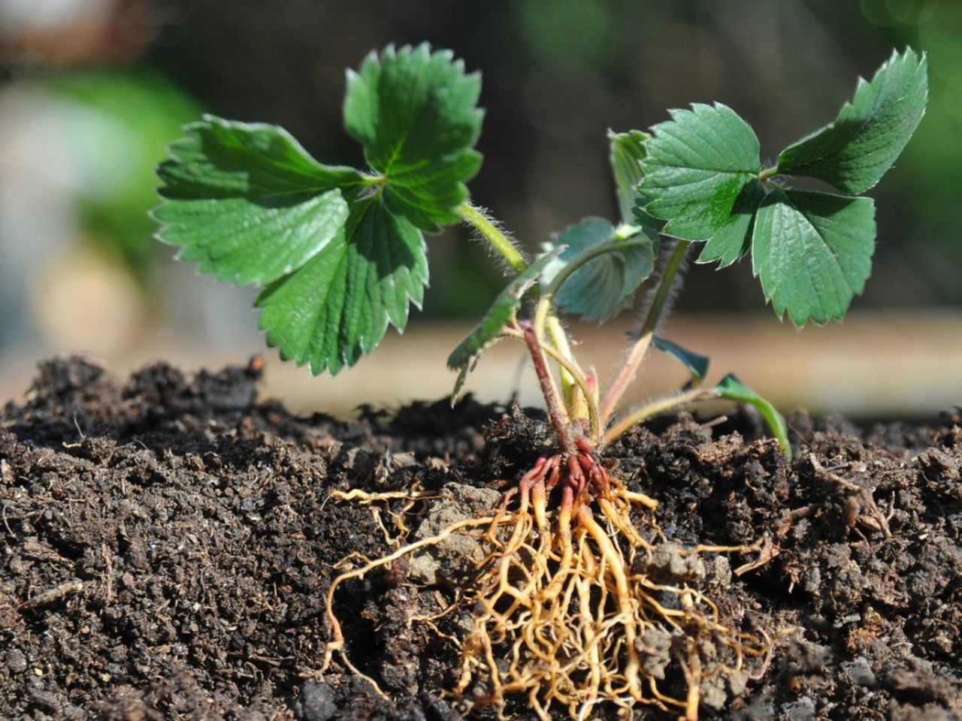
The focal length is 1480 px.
* **the green stem located at column 519, row 266 camera range:** 0.311m
* **the green stem located at column 519, row 266 distance from the green leaf located at column 248, row 200:** 0.058m
